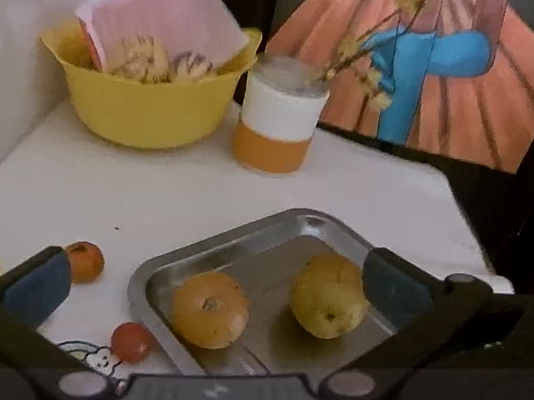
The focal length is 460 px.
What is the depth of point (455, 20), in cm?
70.5
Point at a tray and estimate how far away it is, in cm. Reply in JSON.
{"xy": [262, 253], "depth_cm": 35.6}
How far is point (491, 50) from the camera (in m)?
0.719
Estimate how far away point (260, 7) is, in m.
0.743
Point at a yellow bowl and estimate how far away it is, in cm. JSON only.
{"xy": [125, 111], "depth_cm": 39.8}
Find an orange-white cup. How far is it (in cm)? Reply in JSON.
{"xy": [286, 97], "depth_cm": 41.8}
